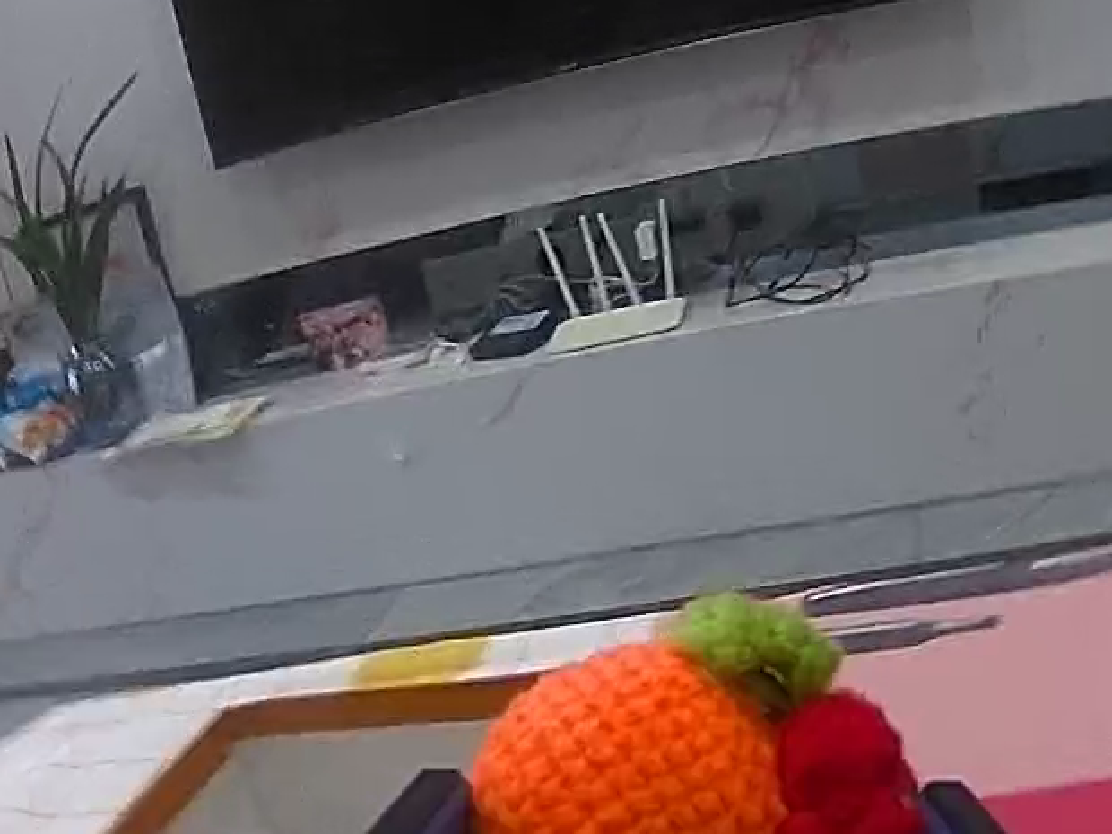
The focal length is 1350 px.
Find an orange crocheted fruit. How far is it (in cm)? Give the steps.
Location: (623, 790)
Endpoints: (475, 829), (783, 807)
Apparent size = √((783 - 475)² + (829 - 807)²) = 309 px
Physical size ≈ 2.9 cm
Depth = focal length × physical size / apparent size = 1350 × 2.9 / 309 = 12.7 cm
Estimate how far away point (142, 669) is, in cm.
191.5
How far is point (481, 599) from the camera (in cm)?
187.3
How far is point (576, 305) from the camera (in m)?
2.00
